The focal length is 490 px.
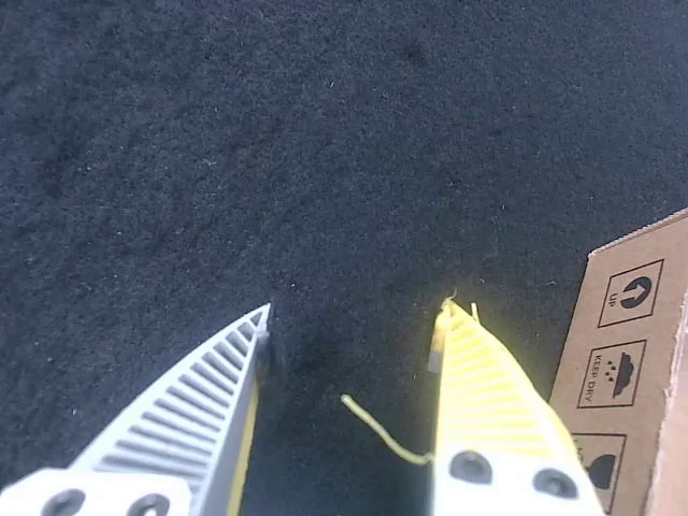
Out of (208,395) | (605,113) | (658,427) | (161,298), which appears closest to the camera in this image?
(208,395)

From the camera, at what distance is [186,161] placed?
176 mm

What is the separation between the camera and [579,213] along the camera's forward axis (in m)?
0.211

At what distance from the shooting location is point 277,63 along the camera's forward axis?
7.89 inches

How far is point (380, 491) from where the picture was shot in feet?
0.500

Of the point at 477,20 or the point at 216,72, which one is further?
the point at 477,20

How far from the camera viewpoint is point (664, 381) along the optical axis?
0.132 m

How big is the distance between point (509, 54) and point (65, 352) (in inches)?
8.83

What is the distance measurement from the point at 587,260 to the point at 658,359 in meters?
0.071

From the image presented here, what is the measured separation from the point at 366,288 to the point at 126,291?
8.0 centimetres

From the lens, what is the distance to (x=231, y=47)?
7.78 inches

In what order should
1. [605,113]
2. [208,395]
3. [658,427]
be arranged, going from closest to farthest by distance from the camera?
[208,395] < [658,427] < [605,113]

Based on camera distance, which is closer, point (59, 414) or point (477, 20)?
point (59, 414)

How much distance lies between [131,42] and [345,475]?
17.3 centimetres

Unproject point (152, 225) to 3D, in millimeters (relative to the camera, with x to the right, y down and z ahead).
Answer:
(-60, -9, 165)

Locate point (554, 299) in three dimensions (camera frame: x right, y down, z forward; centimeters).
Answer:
(8.7, 1.8, 19.2)

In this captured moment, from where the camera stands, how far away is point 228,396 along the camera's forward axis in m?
0.100

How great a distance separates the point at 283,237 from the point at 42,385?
0.086m

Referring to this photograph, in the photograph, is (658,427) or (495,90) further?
(495,90)

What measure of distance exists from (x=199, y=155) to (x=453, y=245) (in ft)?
0.332

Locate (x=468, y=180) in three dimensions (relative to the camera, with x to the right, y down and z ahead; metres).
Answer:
(0.056, -0.030, 0.202)

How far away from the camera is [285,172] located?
7.22 inches

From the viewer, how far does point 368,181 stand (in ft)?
0.626
